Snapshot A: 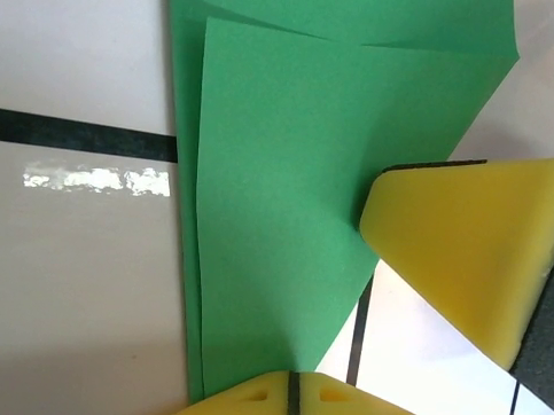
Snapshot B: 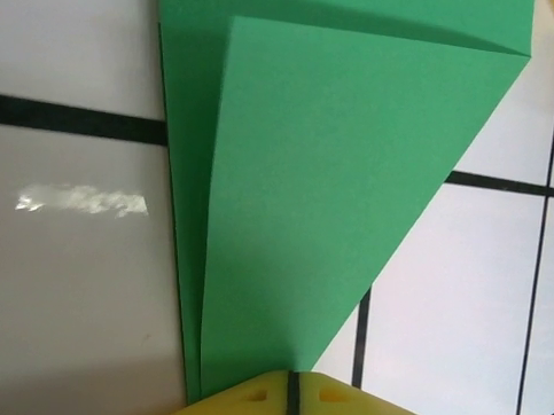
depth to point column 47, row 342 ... 65mm.
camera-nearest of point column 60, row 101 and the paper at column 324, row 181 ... Point column 60, row 101.
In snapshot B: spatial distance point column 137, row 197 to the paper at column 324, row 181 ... 39mm.
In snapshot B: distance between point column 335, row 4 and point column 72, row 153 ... 60mm.
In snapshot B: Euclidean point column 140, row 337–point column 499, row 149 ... 122mm.
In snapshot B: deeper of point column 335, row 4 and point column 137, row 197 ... Point column 335, row 4.
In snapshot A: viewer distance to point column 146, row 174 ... 70mm.
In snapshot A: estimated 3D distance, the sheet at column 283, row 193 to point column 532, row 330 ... 47mm.
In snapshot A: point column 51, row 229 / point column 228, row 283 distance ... 31mm.
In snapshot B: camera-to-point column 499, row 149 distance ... 143mm.
